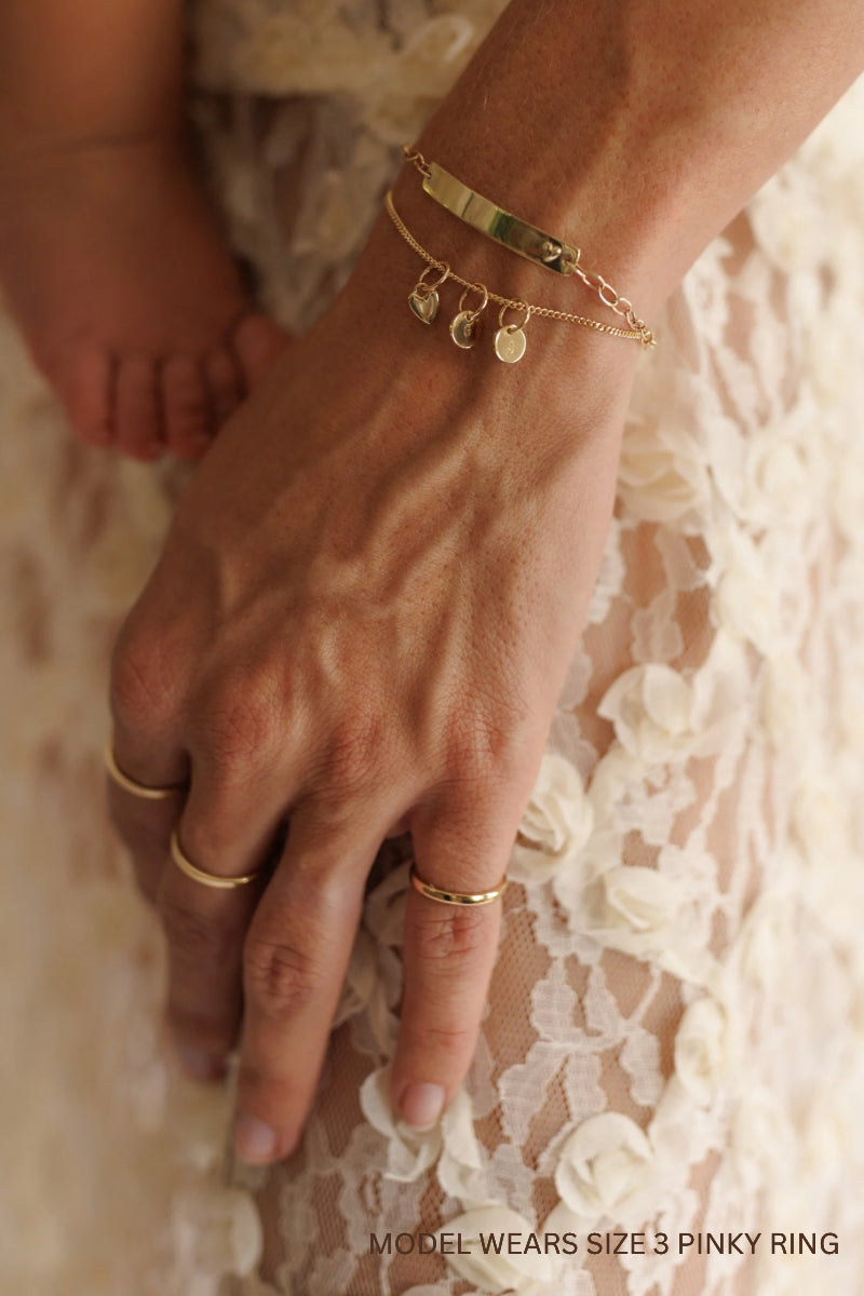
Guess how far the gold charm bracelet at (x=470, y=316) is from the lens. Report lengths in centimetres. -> around 32.7 centimetres
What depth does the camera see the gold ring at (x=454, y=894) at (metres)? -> around 0.327 metres
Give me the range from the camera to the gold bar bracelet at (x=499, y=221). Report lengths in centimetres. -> around 32.3 centimetres
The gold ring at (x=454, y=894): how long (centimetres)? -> around 1.6 centimetres
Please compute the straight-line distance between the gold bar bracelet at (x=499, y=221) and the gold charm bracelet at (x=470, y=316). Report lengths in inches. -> around 0.7 inches
